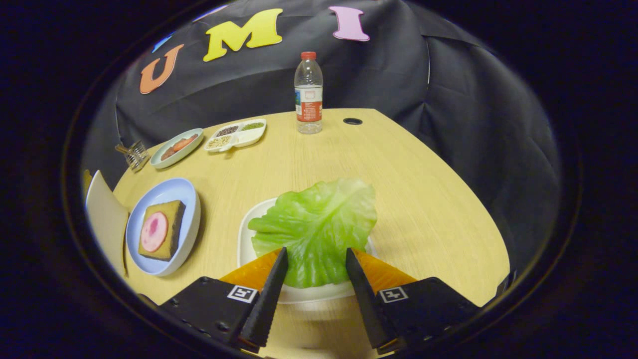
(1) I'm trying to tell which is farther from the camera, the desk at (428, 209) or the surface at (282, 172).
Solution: the surface at (282, 172)
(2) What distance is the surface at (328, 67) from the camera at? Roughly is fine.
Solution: ~50 centimeters
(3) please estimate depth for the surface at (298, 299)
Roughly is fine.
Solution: ~11 centimeters
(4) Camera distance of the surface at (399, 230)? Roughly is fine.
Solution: ~17 centimeters
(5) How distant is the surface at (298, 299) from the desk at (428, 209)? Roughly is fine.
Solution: ~21 centimeters
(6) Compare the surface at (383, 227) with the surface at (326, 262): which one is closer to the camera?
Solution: the surface at (326, 262)
